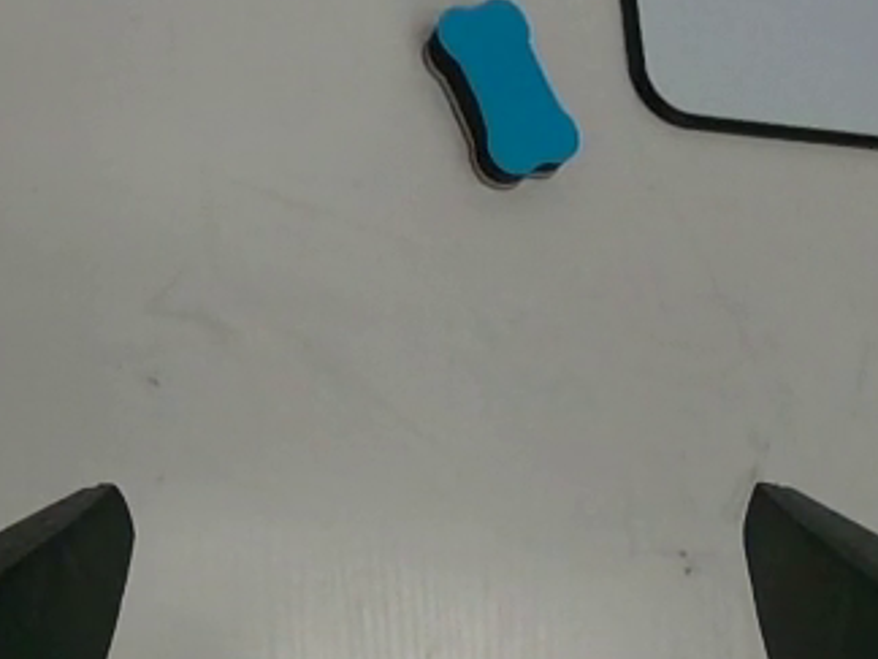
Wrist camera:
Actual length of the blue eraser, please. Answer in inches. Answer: ~2.9in
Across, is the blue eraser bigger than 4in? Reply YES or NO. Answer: NO
